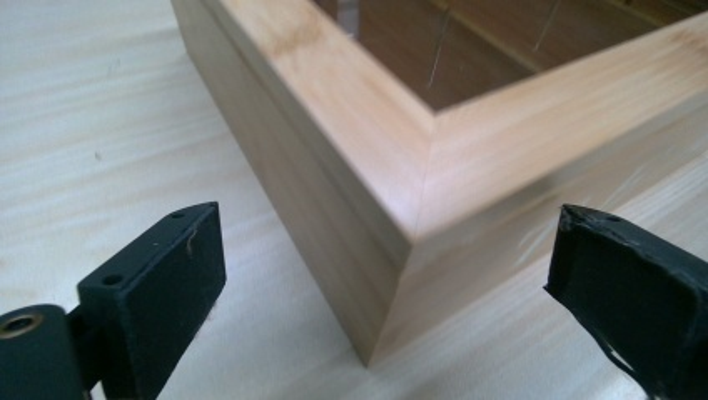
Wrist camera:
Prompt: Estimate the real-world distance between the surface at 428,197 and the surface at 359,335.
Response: approx. 70 millimeters

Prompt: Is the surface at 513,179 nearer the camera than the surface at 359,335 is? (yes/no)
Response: yes

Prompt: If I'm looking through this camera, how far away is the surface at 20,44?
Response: approx. 239 millimeters

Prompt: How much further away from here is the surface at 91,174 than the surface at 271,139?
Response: approx. 55 millimeters

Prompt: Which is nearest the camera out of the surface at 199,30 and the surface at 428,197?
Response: the surface at 428,197

